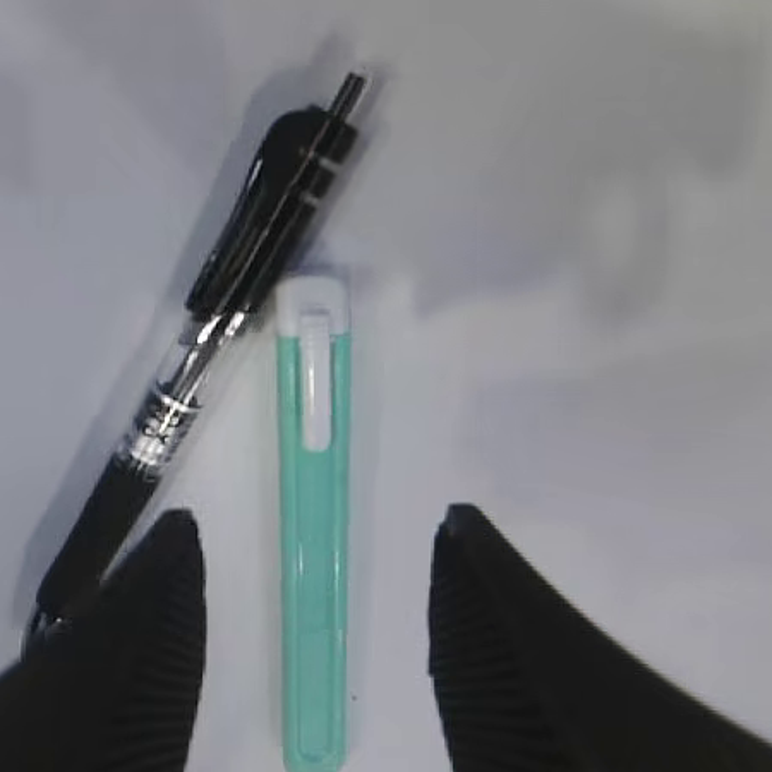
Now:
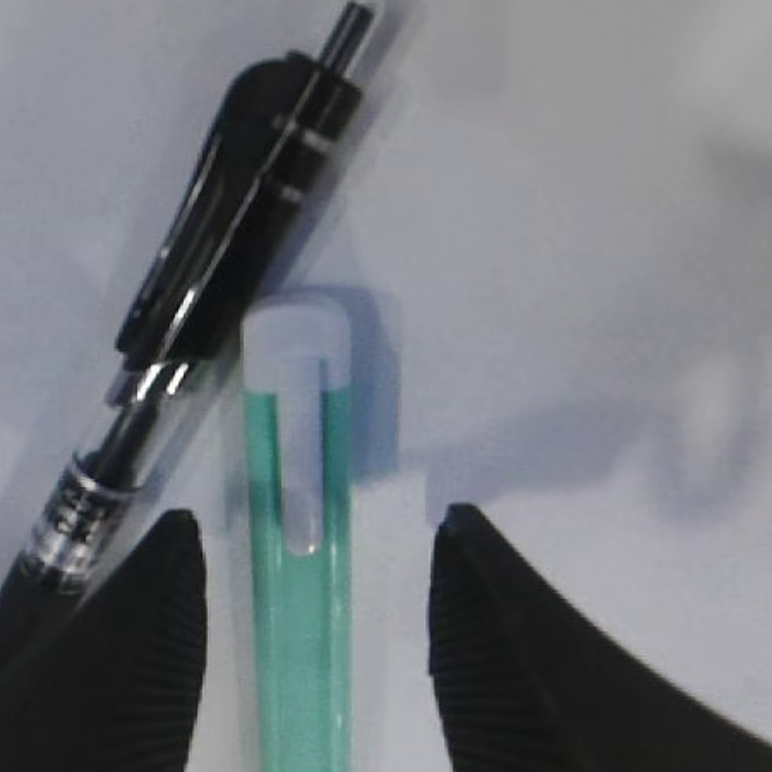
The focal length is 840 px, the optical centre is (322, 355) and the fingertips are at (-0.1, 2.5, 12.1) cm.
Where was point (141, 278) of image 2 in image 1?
[207, 252]
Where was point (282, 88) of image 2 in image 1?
[304, 130]
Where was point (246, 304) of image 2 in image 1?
[278, 274]
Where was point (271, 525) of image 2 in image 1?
[295, 428]
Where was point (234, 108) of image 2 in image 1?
[271, 143]
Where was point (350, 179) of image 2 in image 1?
[350, 190]
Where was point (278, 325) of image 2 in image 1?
[302, 290]
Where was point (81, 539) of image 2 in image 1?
[161, 440]
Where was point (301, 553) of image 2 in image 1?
[315, 450]
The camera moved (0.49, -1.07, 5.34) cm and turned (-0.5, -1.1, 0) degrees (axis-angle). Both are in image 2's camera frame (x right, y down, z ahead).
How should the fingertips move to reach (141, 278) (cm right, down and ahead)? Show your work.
Match in image 1: (207, 252)
Lens distortion: small
Corrected for the turn = (207, 252) rotated by (0.5, 1.1, 0) degrees = (223, 245)
Shift in x = 223 - 141 = 82 px
Pixels from centre = 223 - 322 = -99 px
Depth = (focal length × move right - pixels from centre × move ahead) / shift = (840 × 0.49 - (-99) × 5.34) / 82 = (411.6 - (-528.66)) / 82 = 940.26 / 82 = 11.5 cm
Right of the camera = (x - centre x) × depth / focal length = (141 - 322) × 11.5 / 840 = -2.5 cm
Down from the camera = (y - centre y) × depth / focal length = (278 - 355) × 11.5 / 840 = -1.1 cm
From the fingertips = (right, down, depth) - fingertips = (-2.5, -1.1, 11.5) - (-0.1, 2.5, 12.1) = (-2.4, -3.6, -0.6) cm
Between the fingers? no
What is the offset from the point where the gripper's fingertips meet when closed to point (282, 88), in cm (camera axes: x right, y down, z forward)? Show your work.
Match in image 1: (304, 130)
Lens distortion: small
Corrected for the turn = (304, 130) rotated by (0.5, 1.1, 0) degrees = (320, 122)
Shift in x = 320 - 282 = 38 px
Pixels from centre = 320 - 322 = -2 px
Depth = (focal length × move right - pixels from centre × move ahead) / shift = (840 × 0.49 - (-2) × 5.34) / 38 = (411.6 - (-10.68)) / 38 = 422.28 / 38 = 11.1 cm
Right of the camera = (x - centre x) × depth / focal length = (282 - 322) × 11.1 / 840 = -0.5 cm
Down from the camera = (y - centre y) × depth / focal length = (88 - 355) × 11.1 / 840 = -3.5 cm
From the fingertips = (right, down, depth) - fingertips = (-0.5, -3.5, 11.1) - (-0.1, 2.5, 12.1) = (-0.4, -6.0, -1.0) cm
Between the fingers? no
